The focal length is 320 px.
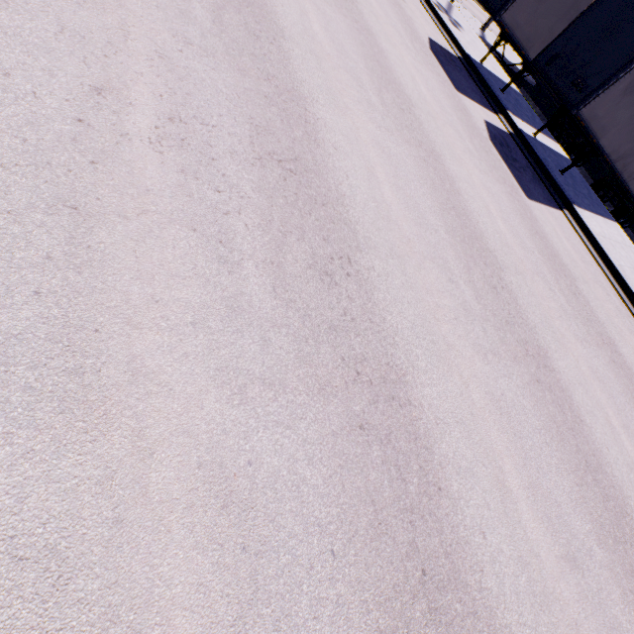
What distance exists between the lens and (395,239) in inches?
195

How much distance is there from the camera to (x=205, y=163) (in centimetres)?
365

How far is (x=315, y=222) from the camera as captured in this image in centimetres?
416

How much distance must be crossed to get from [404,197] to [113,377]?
527 cm

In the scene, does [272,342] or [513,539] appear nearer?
[272,342]

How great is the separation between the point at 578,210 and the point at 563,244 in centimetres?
300

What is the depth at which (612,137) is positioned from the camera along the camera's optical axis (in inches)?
443

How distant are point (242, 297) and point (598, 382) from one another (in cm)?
724

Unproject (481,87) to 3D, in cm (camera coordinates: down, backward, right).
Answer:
(-987, -1365, 710)

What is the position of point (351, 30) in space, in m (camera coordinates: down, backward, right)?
(-7.68, -8.49, 0.92)

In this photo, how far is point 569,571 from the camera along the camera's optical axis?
143 inches

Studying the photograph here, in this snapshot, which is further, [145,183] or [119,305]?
[145,183]

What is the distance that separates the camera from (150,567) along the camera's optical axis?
1922 mm

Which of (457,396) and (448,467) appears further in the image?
(457,396)

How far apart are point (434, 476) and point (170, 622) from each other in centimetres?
251

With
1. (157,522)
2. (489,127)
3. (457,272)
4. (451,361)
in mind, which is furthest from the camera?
(489,127)

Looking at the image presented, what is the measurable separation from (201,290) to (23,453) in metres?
1.62

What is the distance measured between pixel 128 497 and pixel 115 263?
178 centimetres

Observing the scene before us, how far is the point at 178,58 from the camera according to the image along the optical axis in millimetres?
4266

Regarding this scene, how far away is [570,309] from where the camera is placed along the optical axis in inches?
287

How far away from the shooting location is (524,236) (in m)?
8.00

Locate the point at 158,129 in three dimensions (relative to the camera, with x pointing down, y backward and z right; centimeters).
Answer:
(-209, -352, -177)

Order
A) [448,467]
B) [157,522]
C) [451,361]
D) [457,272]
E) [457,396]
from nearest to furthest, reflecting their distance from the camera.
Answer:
1. [157,522]
2. [448,467]
3. [457,396]
4. [451,361]
5. [457,272]
